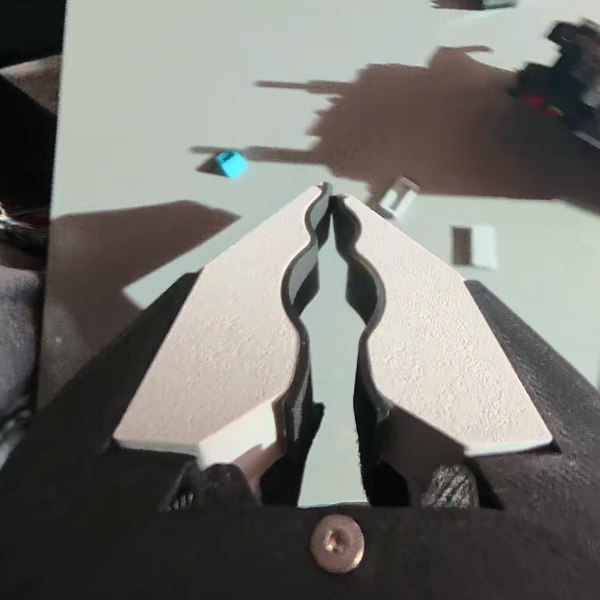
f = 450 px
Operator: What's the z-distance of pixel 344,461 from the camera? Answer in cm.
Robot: 15.5 centimetres
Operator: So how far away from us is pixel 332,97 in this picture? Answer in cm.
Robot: 17.6 centimetres
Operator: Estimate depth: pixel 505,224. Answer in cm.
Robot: 16.4 centimetres
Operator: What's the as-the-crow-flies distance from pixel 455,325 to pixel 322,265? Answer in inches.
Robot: 3.4 inches
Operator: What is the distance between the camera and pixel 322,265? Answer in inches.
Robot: 6.5 inches
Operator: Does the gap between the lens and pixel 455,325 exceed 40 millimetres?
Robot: yep
